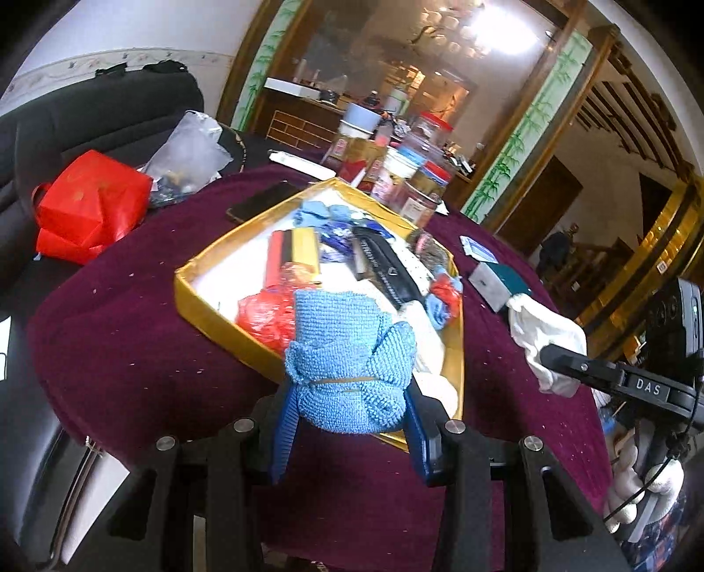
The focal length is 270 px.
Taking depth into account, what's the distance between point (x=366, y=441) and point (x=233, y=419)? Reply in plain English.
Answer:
Measured point to point, point (x=366, y=441) and point (x=233, y=419) are 0.097 meters apart.
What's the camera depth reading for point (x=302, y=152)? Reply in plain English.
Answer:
The distance between the lens and point (x=302, y=152) is 0.550 meters.
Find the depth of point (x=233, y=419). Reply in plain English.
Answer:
The range from the camera to point (x=233, y=419) is 0.151 meters.
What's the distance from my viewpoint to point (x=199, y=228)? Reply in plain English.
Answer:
Relative to the camera, point (x=199, y=228) sits at a depth of 0.256 meters.
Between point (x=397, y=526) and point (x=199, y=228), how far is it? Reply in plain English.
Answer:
Measured in 3D, the distance from point (x=199, y=228) to point (x=397, y=526) is 0.331 meters.
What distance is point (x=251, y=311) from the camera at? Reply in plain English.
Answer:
Point (x=251, y=311) sits 0.172 meters from the camera.
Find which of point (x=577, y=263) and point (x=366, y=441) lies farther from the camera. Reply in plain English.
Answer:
Comparing point (x=577, y=263) with point (x=366, y=441), the object at greater depth is point (x=577, y=263).
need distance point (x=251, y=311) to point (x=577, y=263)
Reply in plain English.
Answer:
Going straight from point (x=251, y=311) to point (x=577, y=263) covers 3.954 meters.
